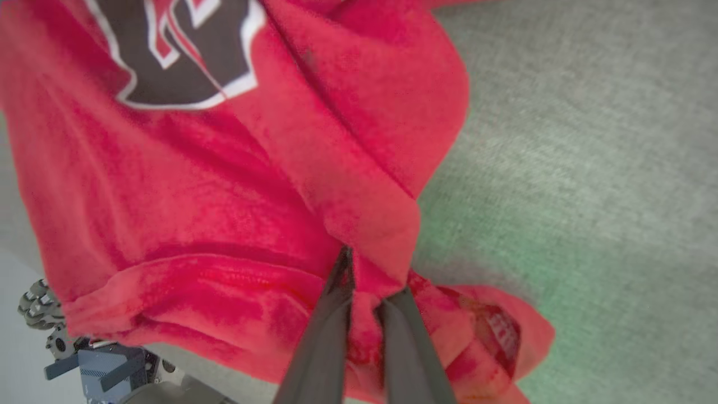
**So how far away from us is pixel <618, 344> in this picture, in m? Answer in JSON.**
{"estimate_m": 0.094}

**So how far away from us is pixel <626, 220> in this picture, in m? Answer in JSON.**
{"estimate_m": 0.088}

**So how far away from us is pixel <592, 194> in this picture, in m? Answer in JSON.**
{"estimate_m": 0.089}

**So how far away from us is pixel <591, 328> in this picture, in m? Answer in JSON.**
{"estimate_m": 0.096}

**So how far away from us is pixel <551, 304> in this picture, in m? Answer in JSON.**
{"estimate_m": 0.097}

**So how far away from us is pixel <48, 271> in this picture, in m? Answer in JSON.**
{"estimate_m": 0.139}

